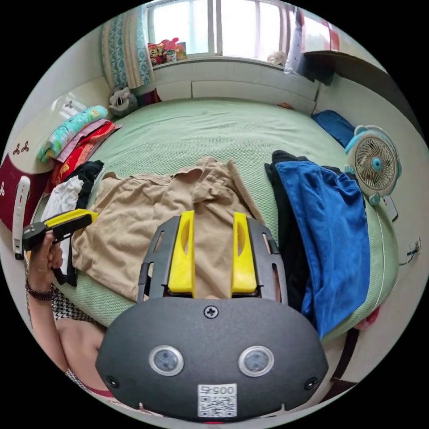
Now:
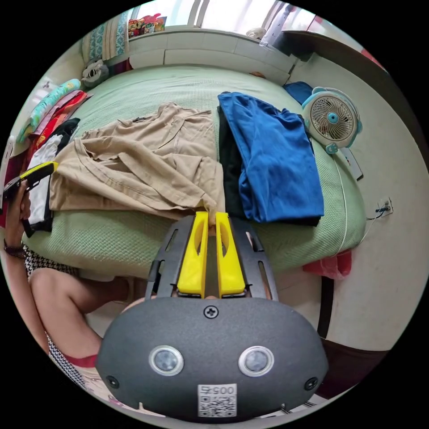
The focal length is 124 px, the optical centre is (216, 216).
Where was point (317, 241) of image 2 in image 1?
[353, 317]
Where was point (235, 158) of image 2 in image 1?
[300, 269]
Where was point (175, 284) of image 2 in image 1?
on the gripper
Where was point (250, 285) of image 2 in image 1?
on the gripper
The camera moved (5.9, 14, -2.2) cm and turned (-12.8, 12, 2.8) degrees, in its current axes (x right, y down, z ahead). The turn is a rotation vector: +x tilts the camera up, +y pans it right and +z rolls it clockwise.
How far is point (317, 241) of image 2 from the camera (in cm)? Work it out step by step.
In image 1: (353, 317)
Lens distortion: too large to triangulate
Depth by eye ≈ 26.7 cm
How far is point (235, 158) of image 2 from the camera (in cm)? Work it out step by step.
In image 1: (300, 269)
Lens distortion: too large to triangulate
Depth by eye ≈ 21.0 cm
